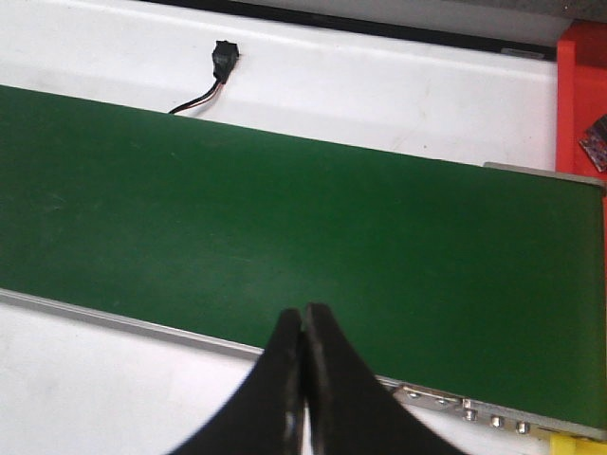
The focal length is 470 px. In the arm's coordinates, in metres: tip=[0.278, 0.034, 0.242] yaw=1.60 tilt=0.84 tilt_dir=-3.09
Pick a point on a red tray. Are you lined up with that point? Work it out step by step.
Red tray: at (580, 95)
Where the gripper would land if lowered straight down: (321, 410)
Gap right in the picture ~ 0.238 m
Gap up in the picture ~ 0.259 m
Picture right, in the arm's axes = (cos(yaw), sin(yaw)) = (cos(1.60), sin(1.60)) = (-0.029, 1.000)
Picture up, in the arm's axes = (-sin(yaw), cos(yaw)) = (-1.000, -0.029)
Move = gap right * picture right + gap up * picture up = 0.238 * (-0.029, 1.000) + 0.259 * (-1.000, -0.029) = (-0.266, 0.230) m
New position = tip + move = (0.278, 0.034) + (-0.266, 0.230) = (0.012, 0.264) m
Length of the move = sqrt((-0.266)**2 + 0.230**2) = 0.352 m
Lined up (within 0.02 m)? 0.352 >= 0.02, so no
